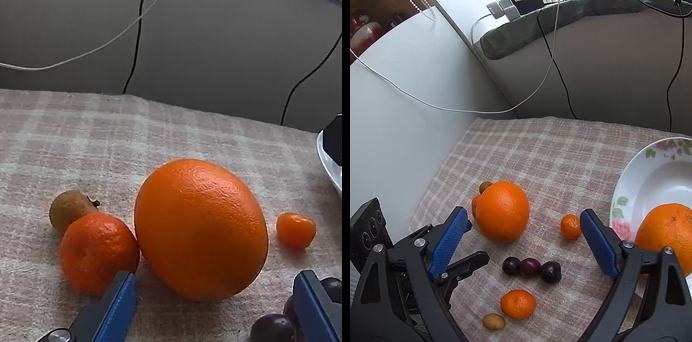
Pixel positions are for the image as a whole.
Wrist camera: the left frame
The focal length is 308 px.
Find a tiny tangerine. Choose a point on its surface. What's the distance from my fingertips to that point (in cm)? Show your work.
Where the fingertips would meet: pixel (215, 277), depth: about 13.1 cm
Tiny tangerine: pixel (295, 230), depth: about 20.3 cm
Forward = object depth - fingertip depth = 20.3 - 13.1 = 7.2 cm
Right of the fingertips: about 5.4 cm
Down from the fingertips: about -1.2 cm
Distance = sqrt(forward^2 + right^2 + down^2) = sqrt(7.2^2 + 5.4^2 + (-1.2)^2) = 9.1 cm
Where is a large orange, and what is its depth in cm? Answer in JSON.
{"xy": [201, 228], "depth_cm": 12.9}
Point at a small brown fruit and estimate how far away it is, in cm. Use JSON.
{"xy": [71, 208], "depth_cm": 15.2}
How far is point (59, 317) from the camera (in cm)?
12.7
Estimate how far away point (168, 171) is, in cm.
14.4
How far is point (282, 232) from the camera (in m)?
0.208
